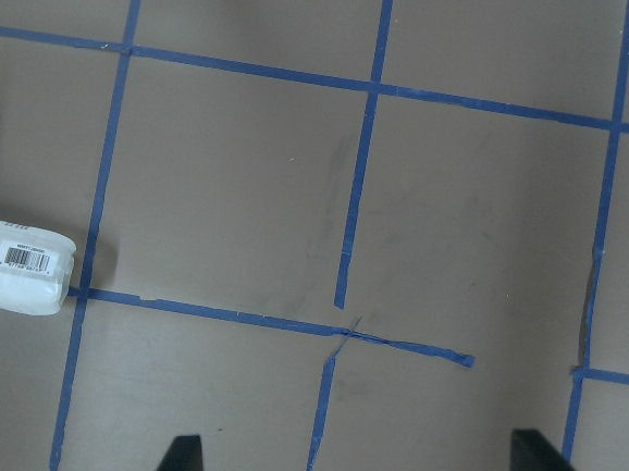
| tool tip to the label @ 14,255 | 377 millimetres |
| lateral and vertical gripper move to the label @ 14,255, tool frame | left by 265 millimetres and up by 38 millimetres |
